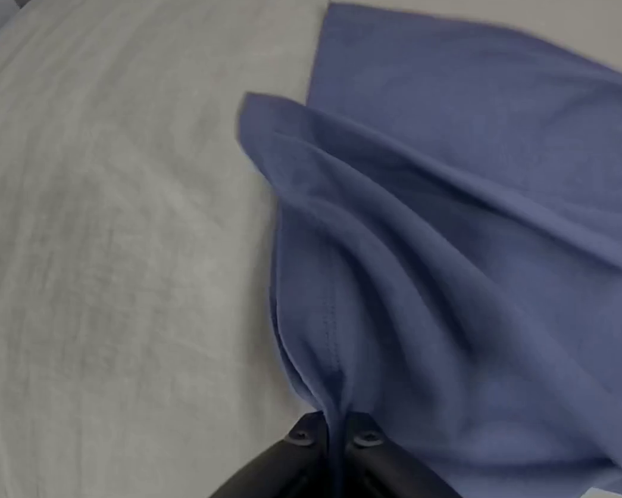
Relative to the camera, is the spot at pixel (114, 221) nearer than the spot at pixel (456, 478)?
no
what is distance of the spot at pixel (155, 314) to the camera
The spot at pixel (155, 314) sits about 14.3 centimeters away.
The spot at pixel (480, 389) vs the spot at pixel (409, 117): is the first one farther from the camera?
no
